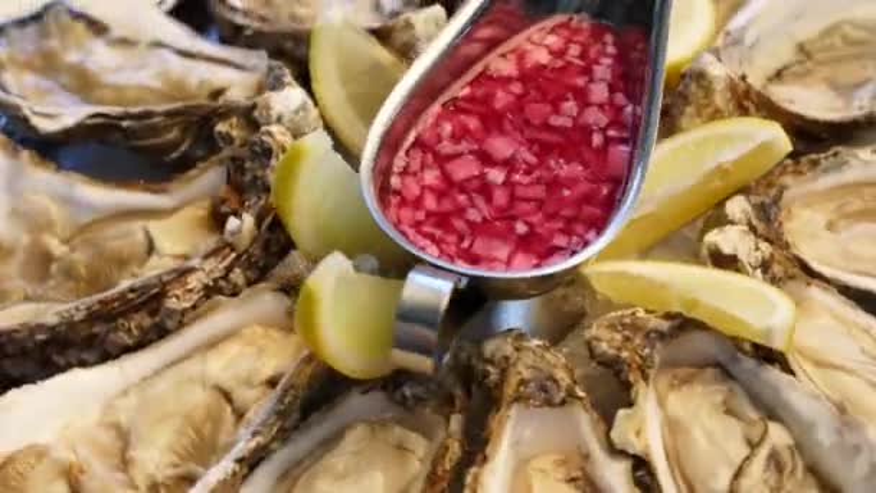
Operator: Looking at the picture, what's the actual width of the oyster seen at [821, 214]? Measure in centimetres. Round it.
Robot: Probably around 5 centimetres.
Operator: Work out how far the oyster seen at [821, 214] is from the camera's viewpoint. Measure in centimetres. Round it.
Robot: Approximately 58 centimetres.
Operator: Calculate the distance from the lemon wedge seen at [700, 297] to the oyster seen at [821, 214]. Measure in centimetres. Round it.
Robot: It's about 8 centimetres.
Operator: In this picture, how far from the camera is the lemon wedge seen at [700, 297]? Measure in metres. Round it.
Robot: 0.53 metres or so.
